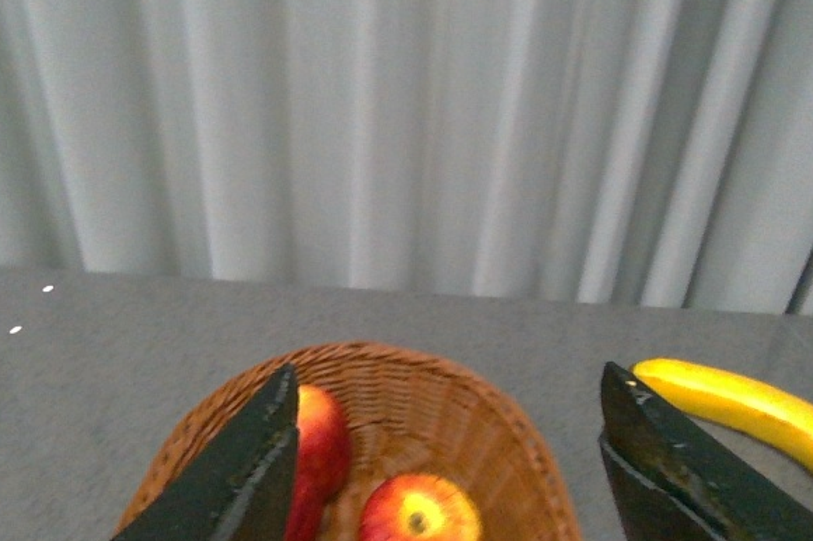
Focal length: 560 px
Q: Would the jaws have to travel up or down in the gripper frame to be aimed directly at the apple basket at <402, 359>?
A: down
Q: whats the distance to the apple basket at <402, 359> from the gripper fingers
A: 31.6 centimetres
